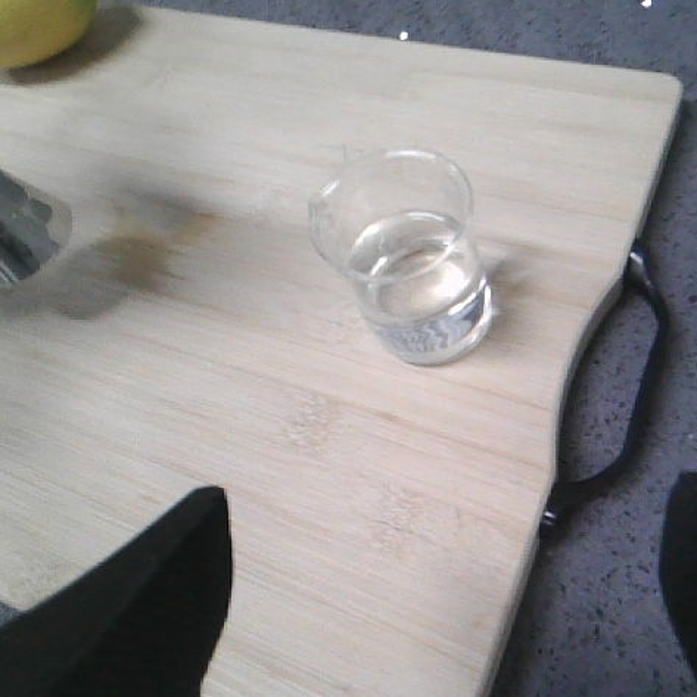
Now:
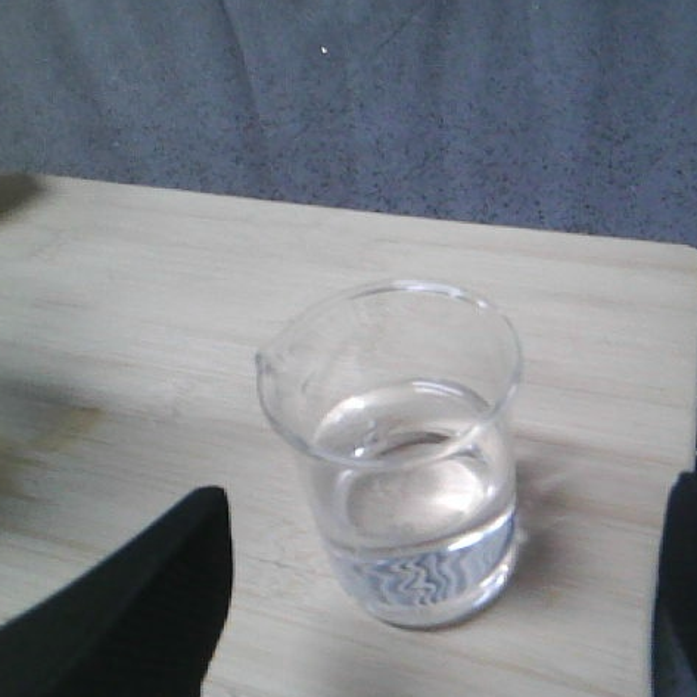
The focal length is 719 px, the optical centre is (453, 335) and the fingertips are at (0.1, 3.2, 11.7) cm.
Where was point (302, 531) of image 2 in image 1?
[353, 304]
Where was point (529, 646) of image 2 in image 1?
[490, 377]
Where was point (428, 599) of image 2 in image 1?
[429, 348]
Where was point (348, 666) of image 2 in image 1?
[382, 385]
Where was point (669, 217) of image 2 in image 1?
[673, 35]
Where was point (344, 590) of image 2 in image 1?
[379, 341]
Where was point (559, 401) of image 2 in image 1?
[535, 215]
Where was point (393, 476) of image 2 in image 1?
[400, 282]
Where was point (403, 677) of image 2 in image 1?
[413, 391]
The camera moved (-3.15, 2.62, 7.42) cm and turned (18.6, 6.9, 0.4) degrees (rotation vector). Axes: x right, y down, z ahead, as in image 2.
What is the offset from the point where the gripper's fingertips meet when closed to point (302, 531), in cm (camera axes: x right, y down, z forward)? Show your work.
Match in image 1: (353, 304)
Lens distortion: small
Without the rotation = (353, 304) rotated by (-18.6, -6.9, -0.4) degrees = (257, 547)
Disparity in x = 257 - 302 = -45 px
Pixels from centre = 257 - 453 = -196 px
Depth = (focal length * move right - pixels from centre * move ahead) / disparity = (719 * (-3.15) - (-196) * 7.42) / (-45) = (-2264.85 - (-1454.32)) / (-45) = -810.53 / (-45) = 18.0 cm
Right of the camera = (x - centre x) * depth / focal length = (302 - 453) * 18.0 / 719 = -3.8 cm
Down from the camera = (y - centre y) * depth / focal length = (531 - 335) * 18.0 / 719 = 4.9 cm
From the fingertips = (right, down, depth) - fingertips = (-3.8, 4.9, 18.0) - (0.1, 3.2, 11.7) = (-3.9, 1.7, 6.3) cm
Between the fingers? no
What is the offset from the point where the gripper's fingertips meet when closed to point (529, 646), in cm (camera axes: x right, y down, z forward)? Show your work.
Match in image 1: (490, 377)
Lens distortion: small
Without the rotation = (490, 377) rotated by (-18.6, -6.9, -0.4) degrees = (403, 625)
Disparity in x = 403 - 529 = -126 px
Pixels from centre = 403 - 453 = -50 px
Depth = (focal length * move right - pixels from centre * move ahead) / disparity = (719 * (-3.15) - (-50) * 7.42) / (-126) = (-2264.85 - (-371)) / (-126) = -1893.85 / (-126) = 15.0 cm
Right of the camera = (x - centre x) * depth / focal length = (529 - 453) * 15.0 / 719 = 1.6 cm
Down from the camera = (y - centre y) * depth / focal length = (646 - 335) * 15.0 / 719 = 6.5 cm
From the fingertips = (right, down, depth) - fingertips = (1.6, 6.5, 15.0) - (0.1, 3.2, 11.7) = (1.5, 3.3, 3.3) cm
Between the fingers? no
